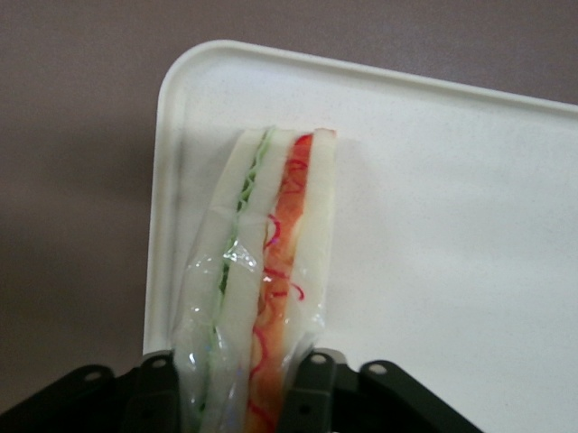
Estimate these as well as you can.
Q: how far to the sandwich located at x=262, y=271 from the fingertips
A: 5.9 centimeters.
